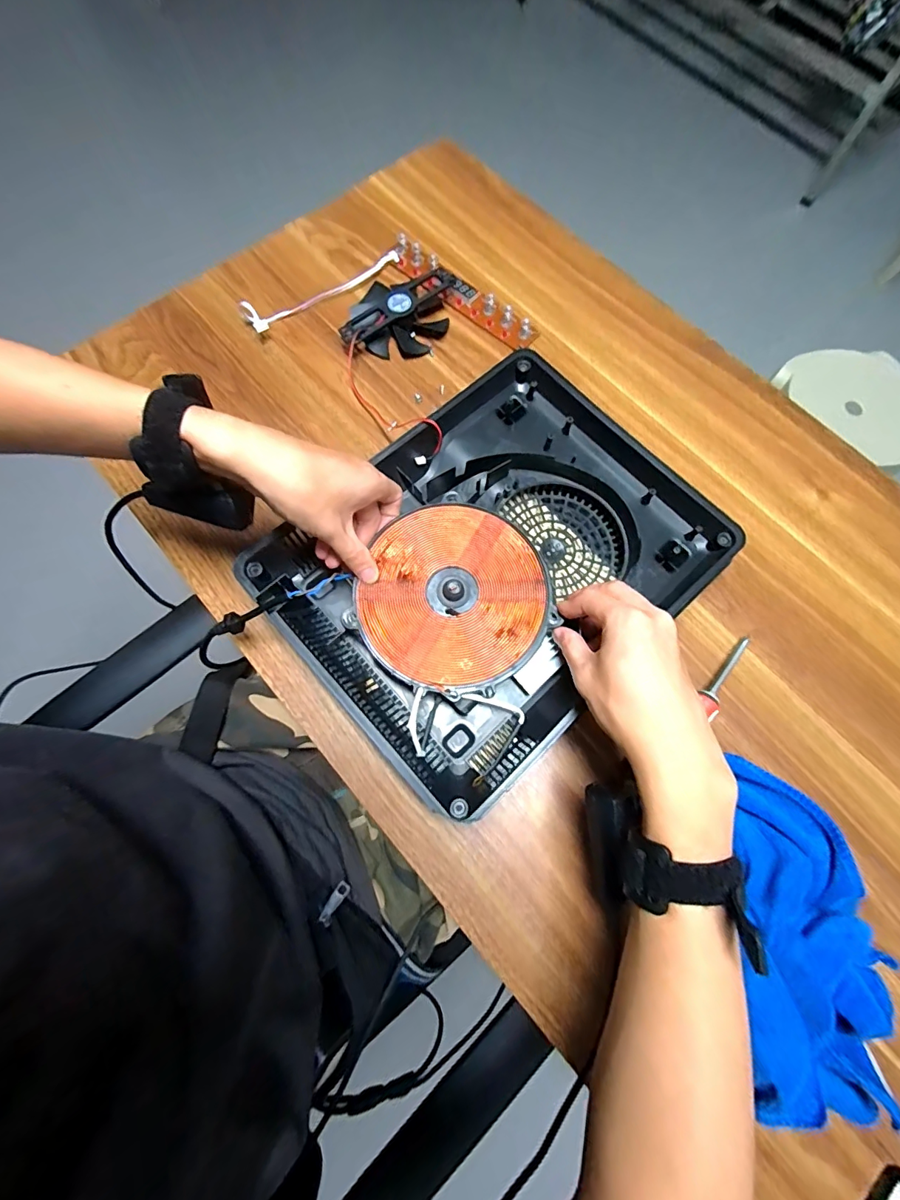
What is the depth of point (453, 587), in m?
0.373
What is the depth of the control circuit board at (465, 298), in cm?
52.1
